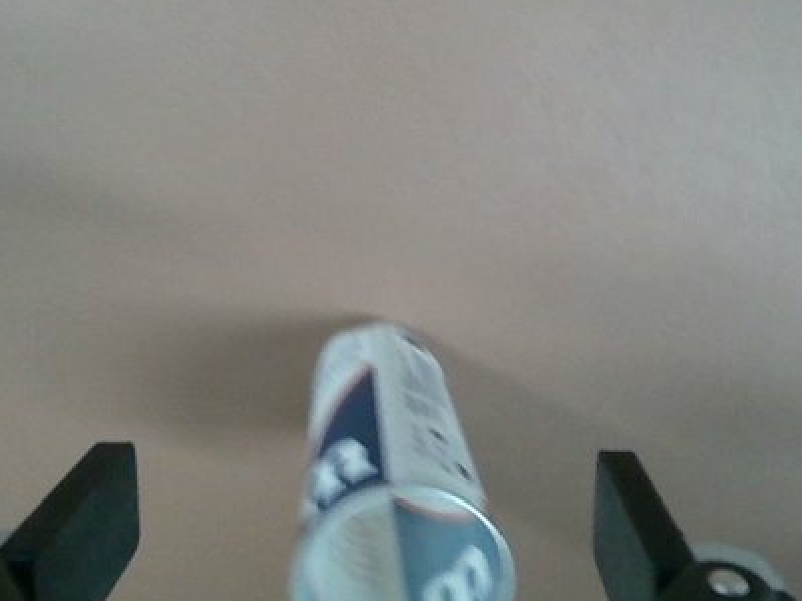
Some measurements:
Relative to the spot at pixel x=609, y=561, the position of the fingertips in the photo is higher.
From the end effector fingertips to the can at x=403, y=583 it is 18 cm.
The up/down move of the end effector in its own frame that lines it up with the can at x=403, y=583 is 11 cm down.
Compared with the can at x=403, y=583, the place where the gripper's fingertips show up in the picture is higher.
